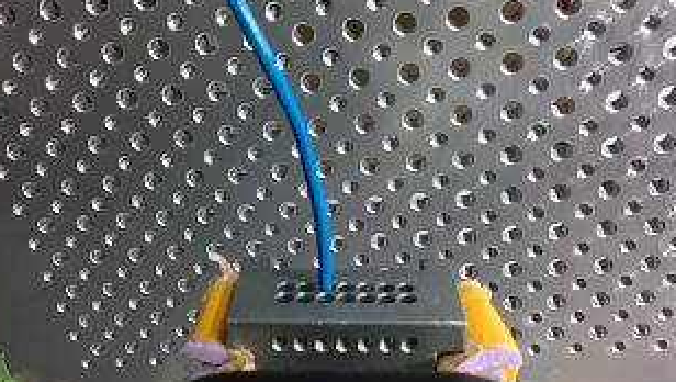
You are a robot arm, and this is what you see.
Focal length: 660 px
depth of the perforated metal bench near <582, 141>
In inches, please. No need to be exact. 11 in
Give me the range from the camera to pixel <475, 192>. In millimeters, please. 290 mm
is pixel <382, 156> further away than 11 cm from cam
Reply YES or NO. YES
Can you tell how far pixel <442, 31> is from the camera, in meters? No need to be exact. 0.26 m
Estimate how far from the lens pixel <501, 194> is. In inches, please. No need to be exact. 11 in
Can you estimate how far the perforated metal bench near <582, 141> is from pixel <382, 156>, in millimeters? 83 mm
